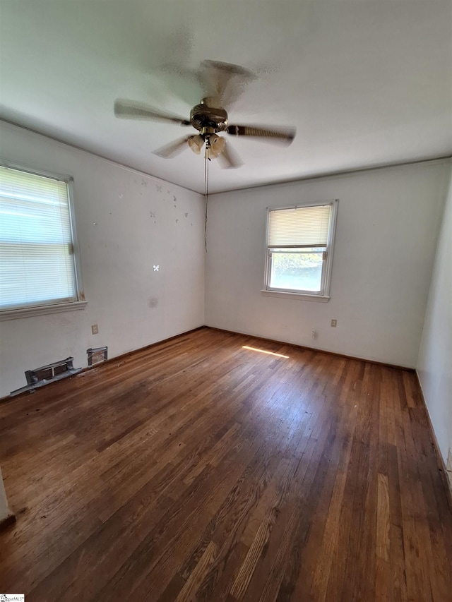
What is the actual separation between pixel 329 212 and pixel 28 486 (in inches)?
154

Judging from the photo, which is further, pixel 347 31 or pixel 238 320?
pixel 238 320

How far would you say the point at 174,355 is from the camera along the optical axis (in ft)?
10.9

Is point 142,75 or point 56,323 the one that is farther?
point 56,323

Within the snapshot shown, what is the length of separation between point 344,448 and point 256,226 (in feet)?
10.2

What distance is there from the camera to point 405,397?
93.7 inches

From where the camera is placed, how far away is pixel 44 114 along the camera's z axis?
189cm

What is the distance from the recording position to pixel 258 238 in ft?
12.4

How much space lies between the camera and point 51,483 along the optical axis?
55.6 inches

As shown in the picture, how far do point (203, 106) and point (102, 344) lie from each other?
8.88 feet

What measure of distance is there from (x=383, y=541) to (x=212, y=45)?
2699 millimetres

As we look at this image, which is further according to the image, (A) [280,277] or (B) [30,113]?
(A) [280,277]

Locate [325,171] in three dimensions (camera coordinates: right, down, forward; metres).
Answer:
(1.28, -1.67, 2.99)

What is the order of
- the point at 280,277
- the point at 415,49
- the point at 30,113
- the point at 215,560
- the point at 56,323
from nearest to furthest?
the point at 215,560, the point at 415,49, the point at 30,113, the point at 56,323, the point at 280,277

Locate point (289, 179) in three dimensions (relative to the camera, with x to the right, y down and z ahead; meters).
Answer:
(0.91, -1.74, 3.34)

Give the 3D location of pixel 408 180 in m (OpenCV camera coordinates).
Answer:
(2.11, -1.40, 2.70)

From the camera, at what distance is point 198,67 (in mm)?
1379

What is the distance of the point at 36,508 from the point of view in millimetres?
1263

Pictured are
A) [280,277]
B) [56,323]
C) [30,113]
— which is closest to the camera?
[30,113]

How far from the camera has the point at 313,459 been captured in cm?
163

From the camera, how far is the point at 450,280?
1.95 metres

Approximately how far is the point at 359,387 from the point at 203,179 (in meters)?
3.35

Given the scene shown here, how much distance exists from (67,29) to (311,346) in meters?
3.78
